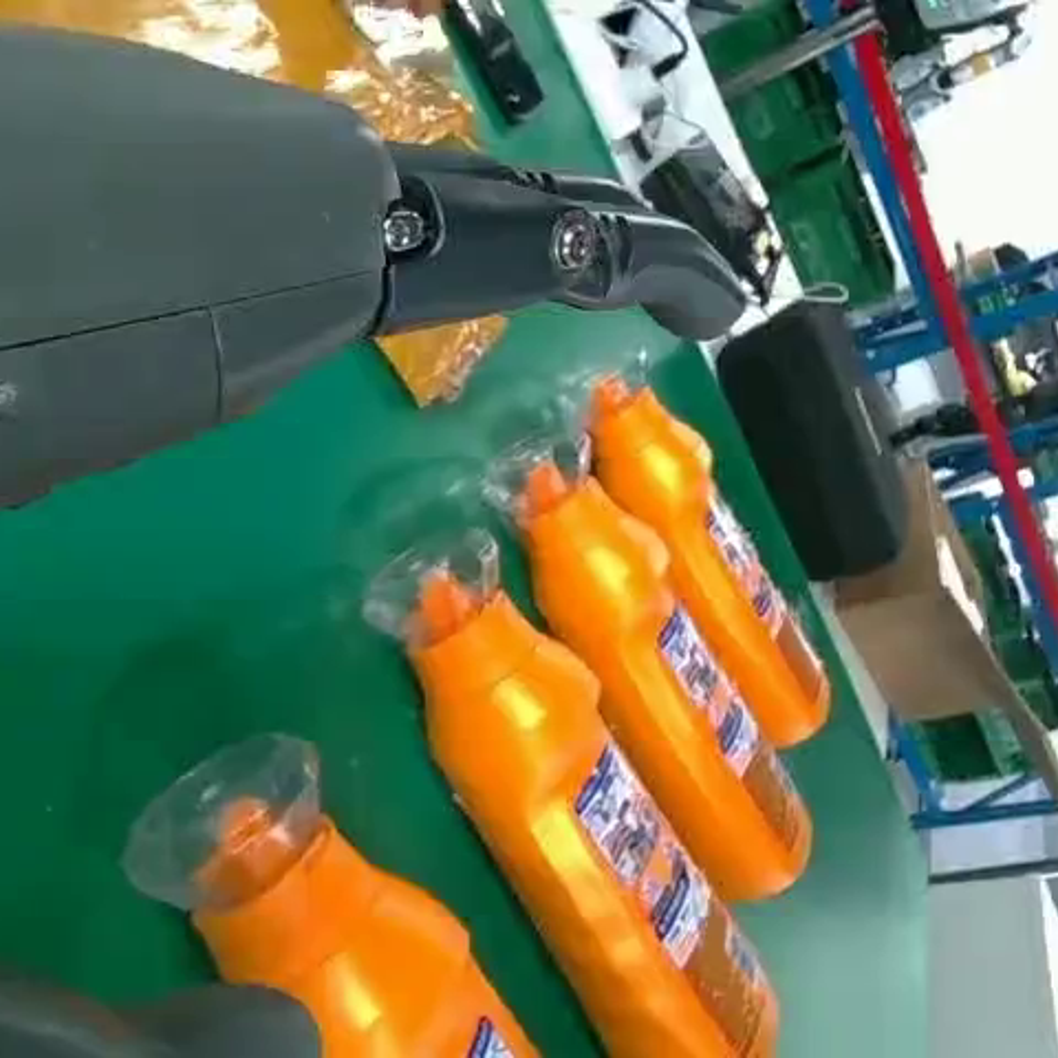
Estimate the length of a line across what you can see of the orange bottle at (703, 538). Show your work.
Real size ≈ 26.1 cm
Opposite edges: (599, 379), (823, 722)
Size in pixels = sqrt((823 - 599)^2 + (722 - 379)^2) = 410 px
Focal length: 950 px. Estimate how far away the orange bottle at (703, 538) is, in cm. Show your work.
Depth = focal length * real size / size in pixels = 950 * 26.1 / 410 = 60.5 cm
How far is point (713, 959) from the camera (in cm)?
41.2
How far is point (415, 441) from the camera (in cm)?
45.9
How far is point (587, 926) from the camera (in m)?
0.385
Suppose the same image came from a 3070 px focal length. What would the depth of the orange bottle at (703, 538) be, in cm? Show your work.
Depth = focal length * real size / size in pixels = 3070 * 26.1 / 410 = 195.4 cm
